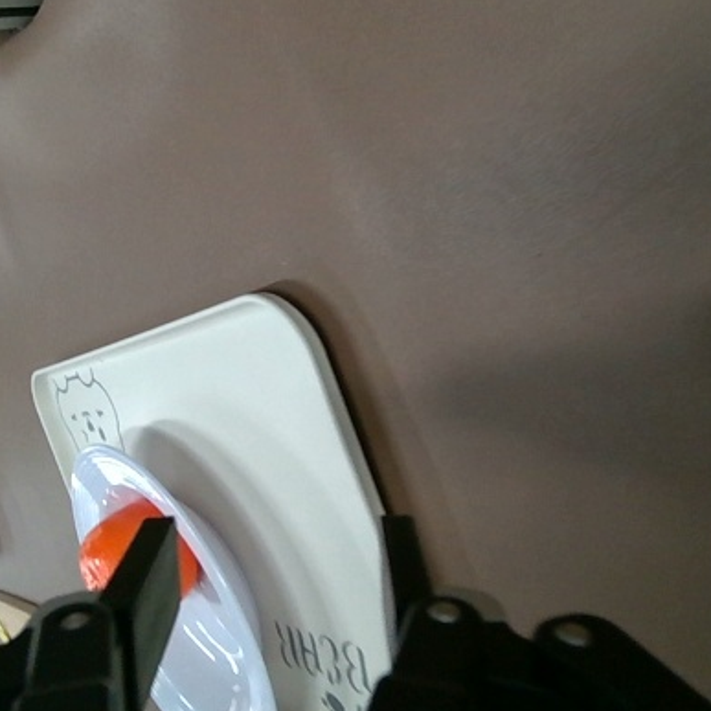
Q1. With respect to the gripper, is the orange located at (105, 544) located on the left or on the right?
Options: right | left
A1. left

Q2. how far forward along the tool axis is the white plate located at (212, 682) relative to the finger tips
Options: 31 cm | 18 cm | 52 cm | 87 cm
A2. 31 cm

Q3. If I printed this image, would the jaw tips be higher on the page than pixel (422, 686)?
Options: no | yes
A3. yes

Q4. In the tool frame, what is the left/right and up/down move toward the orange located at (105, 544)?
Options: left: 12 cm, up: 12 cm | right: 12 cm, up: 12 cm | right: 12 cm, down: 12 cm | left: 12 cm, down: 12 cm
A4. left: 12 cm, down: 12 cm

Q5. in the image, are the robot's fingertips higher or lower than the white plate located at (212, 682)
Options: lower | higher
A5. higher

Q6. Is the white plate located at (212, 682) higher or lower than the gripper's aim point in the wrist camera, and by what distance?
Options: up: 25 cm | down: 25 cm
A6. down: 25 cm

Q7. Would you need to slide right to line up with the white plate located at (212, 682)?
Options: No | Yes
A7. No

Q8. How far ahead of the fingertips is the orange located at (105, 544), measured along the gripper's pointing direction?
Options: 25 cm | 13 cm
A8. 25 cm

